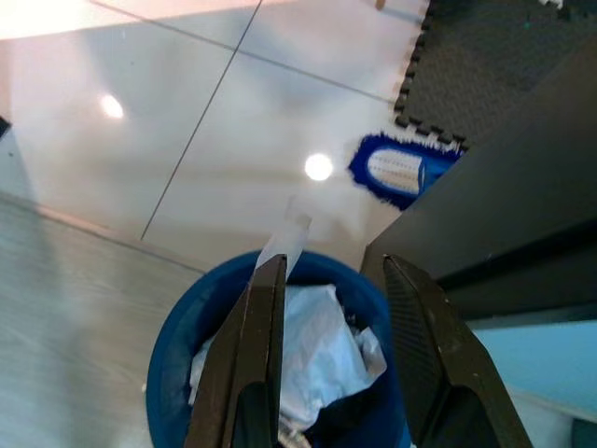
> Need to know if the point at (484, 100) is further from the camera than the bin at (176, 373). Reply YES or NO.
YES
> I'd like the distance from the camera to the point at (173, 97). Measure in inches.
32.0 in
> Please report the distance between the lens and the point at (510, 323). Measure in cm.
25.2 cm
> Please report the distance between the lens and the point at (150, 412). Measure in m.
0.372 m
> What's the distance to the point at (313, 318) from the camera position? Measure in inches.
18.0 in
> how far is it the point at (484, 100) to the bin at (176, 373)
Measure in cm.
84.8 cm
